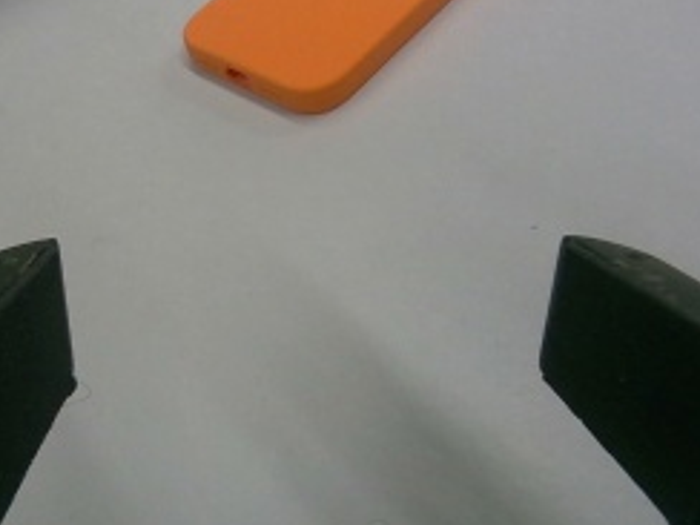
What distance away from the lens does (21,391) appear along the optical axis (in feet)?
0.262

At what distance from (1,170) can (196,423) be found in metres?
0.134

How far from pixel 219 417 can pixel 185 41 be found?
145 mm

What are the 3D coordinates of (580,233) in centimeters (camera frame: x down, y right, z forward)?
(-0.7, 5.9, 17.2)

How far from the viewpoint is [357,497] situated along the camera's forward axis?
0.451 feet

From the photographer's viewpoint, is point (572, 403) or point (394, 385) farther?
point (394, 385)

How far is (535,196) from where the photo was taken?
18.0cm

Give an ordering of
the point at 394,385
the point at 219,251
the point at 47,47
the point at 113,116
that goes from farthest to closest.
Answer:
1. the point at 47,47
2. the point at 113,116
3. the point at 219,251
4. the point at 394,385

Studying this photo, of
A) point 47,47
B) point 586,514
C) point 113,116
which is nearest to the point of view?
point 586,514

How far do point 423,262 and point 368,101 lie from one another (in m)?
0.067

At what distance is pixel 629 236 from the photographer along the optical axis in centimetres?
17.0

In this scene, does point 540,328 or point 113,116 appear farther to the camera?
point 113,116

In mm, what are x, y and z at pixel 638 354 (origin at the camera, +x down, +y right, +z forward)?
(12, 37, 87)

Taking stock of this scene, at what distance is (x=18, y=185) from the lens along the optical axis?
0.211m

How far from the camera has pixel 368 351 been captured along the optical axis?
15.8 cm

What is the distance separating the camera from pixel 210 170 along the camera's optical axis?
0.662 feet

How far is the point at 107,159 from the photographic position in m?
0.212

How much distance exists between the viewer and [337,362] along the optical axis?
6.20 inches

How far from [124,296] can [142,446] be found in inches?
1.87

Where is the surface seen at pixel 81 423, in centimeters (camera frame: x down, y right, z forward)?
(4.2, -7.1, 15.5)

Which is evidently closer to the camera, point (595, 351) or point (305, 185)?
point (595, 351)

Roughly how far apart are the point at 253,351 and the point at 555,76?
127mm

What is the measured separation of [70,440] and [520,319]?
0.388 feet
